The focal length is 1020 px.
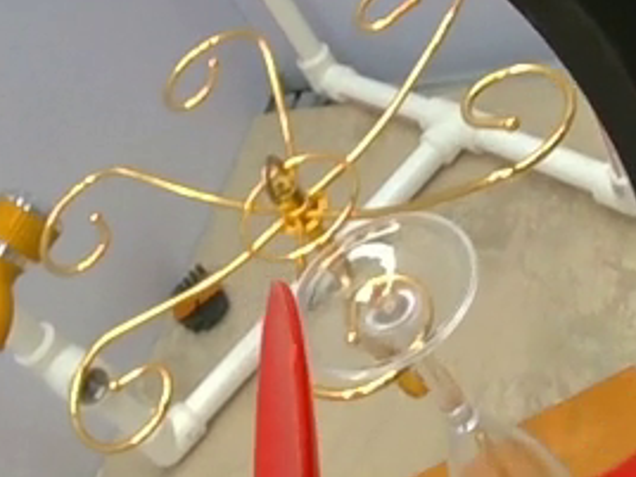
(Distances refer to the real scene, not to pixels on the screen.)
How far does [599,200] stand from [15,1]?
46.9cm

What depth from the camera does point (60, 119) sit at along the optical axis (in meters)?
0.847

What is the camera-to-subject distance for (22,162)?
811 mm

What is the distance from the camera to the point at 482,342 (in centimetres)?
75.1

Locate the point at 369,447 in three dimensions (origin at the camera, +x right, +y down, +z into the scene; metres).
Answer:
(0.038, 0.154, 0.737)

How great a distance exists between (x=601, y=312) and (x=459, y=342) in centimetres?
10.8

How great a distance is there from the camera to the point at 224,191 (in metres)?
1.009

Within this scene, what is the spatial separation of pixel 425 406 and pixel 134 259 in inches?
12.44

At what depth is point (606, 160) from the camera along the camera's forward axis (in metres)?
0.801

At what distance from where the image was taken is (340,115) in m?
0.995

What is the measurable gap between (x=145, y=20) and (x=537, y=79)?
1.139ft

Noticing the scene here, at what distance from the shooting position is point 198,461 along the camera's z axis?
807 mm

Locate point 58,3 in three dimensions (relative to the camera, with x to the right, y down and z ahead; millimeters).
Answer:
(-206, -184, 848)

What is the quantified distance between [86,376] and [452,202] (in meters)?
0.338

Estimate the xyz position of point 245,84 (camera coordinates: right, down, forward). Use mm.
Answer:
(-71, -151, 1048)

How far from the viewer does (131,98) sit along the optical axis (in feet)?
2.998

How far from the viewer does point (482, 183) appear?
0.835 metres
